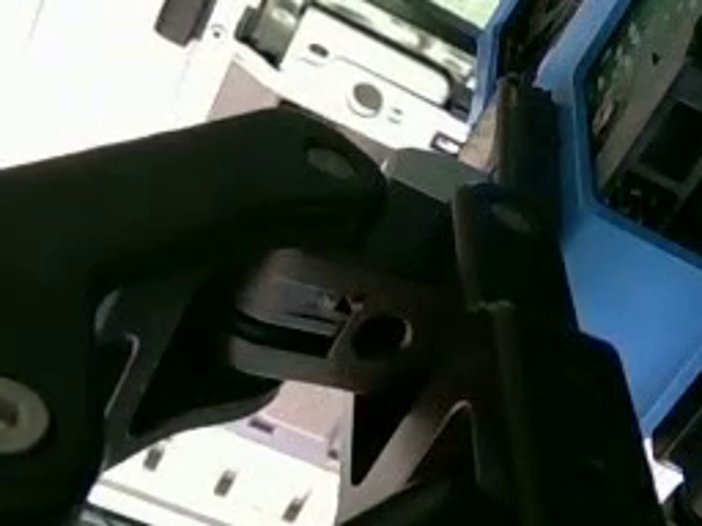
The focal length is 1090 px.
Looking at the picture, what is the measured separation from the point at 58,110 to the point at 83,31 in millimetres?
40

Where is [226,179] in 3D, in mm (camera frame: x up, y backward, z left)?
(8, -101, 11)

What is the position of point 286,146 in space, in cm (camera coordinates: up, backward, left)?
(1.1, -10.8, 0.6)

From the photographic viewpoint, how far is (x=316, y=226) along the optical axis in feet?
0.342

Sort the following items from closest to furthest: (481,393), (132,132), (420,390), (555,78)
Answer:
(481,393) < (420,390) < (555,78) < (132,132)

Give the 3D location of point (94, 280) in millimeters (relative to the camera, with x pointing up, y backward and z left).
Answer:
(-1, -87, 19)

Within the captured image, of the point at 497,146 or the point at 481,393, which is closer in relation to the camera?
the point at 481,393

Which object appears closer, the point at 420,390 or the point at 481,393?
the point at 481,393

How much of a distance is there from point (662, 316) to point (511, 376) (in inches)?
1.88

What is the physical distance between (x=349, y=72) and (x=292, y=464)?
1.116ft

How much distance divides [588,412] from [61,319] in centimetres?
4.1

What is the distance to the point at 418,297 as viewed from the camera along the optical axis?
0.354 ft

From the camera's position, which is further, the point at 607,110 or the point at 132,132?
the point at 132,132

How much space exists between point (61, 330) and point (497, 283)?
4.1 cm

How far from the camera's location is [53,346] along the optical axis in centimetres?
7.9

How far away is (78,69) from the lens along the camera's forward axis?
490 mm

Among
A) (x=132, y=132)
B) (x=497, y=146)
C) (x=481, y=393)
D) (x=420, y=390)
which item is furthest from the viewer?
(x=132, y=132)

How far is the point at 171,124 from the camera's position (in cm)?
49.7

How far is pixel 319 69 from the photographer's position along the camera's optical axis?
29.2 centimetres

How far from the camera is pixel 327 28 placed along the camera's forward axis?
0.287m

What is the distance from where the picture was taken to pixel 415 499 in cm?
8.3

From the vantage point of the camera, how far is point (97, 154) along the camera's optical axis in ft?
0.322
